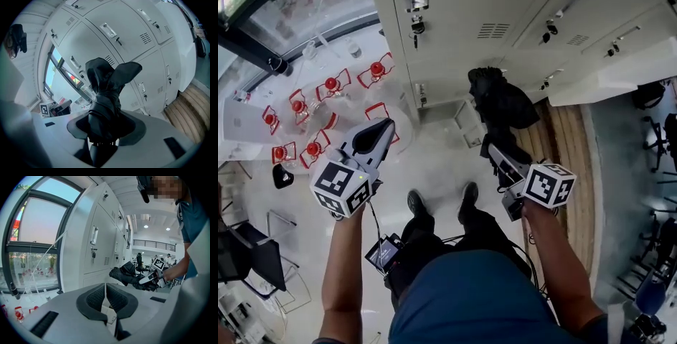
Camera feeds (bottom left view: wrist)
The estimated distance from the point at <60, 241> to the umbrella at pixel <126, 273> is 99.1 cm.
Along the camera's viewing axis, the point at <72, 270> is 28.6 cm out.
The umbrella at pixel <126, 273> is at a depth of 29.0 cm.
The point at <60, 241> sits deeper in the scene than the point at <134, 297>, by 55.8 cm.
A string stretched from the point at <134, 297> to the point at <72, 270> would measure 34.3 cm.
